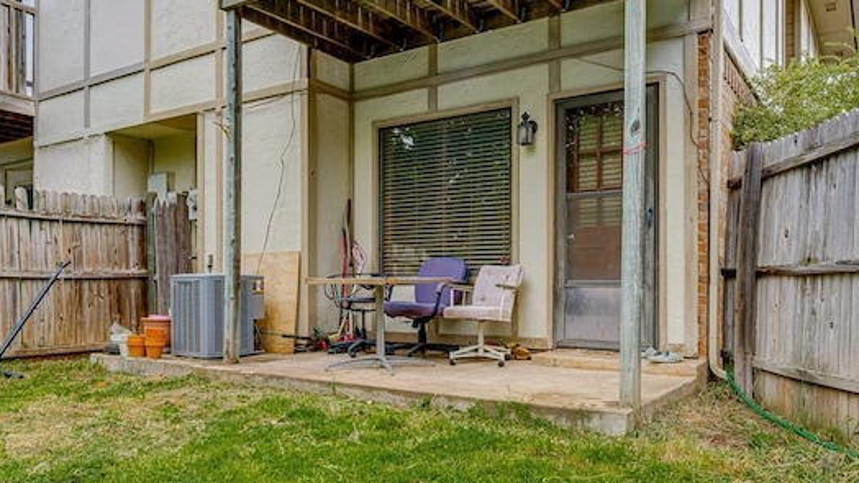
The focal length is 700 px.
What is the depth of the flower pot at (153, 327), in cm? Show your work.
Opposite edges: (163, 314), (163, 346)
Physical size ≈ 27.6 cm
Size in the image = 346 − 314 = 32 px
Depth = focal length × physical size / size in the image = 700 × 27.6 / 32 = 603.8 cm
